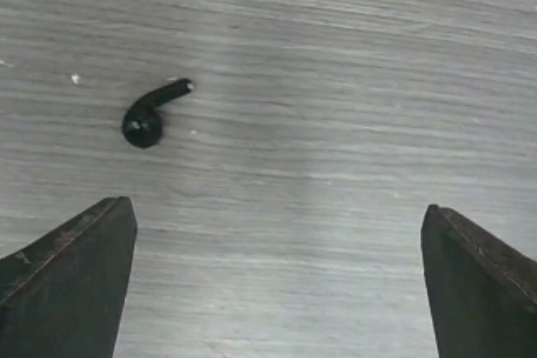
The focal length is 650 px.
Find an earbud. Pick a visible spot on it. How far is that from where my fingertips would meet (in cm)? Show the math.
Where the fingertips would meet: pixel (274, 215), depth ≈ 14.9 cm
Earbud: pixel (142, 125), depth ≈ 24.7 cm
Forward = object depth − fingertip depth = 24.7 − 14.9 = 9.8 cm
Right of the fingertips ≈ -5.2 cm
Down from the fingertips ≈ -2.3 cm
Total distance = √(forward² + right² + down²) = √(9.8² + (-5.2)² + (-2.3)²) = 11.3 cm
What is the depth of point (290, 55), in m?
0.26
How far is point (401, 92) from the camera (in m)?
0.27
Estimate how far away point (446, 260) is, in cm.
12.6
